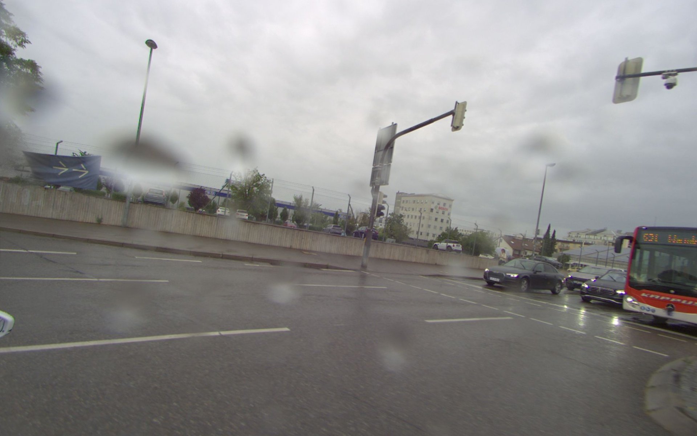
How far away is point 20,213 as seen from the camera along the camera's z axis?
15558 millimetres

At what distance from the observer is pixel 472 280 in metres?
17.9

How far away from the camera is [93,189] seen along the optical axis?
52.5ft

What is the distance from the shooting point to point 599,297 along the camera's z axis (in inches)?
579

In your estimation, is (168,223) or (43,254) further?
(168,223)

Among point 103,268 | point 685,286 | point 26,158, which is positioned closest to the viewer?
point 103,268

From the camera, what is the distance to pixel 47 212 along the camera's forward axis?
15.7 meters

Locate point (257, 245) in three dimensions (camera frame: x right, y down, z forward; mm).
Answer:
(-4213, 779, 16290)

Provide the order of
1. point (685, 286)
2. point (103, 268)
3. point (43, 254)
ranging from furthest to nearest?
1. point (685, 286)
2. point (43, 254)
3. point (103, 268)

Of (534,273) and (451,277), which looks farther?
(451,277)

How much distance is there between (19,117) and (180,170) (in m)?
12.3

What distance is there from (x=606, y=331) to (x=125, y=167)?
18.6 m

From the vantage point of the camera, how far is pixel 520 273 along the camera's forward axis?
1567cm

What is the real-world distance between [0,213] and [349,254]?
15463 mm

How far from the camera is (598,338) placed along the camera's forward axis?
7.46m

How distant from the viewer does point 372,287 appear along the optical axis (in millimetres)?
10374

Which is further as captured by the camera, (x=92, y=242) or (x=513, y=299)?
(x=513, y=299)

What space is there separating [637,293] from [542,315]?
396 centimetres

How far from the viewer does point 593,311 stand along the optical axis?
12.1m

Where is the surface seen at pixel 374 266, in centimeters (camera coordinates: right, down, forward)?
(112, 172, 1658)

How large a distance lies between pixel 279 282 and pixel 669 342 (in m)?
9.33

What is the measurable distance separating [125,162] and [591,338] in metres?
18.0

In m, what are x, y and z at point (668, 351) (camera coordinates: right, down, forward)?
(6.38, 2.39, 7.19)
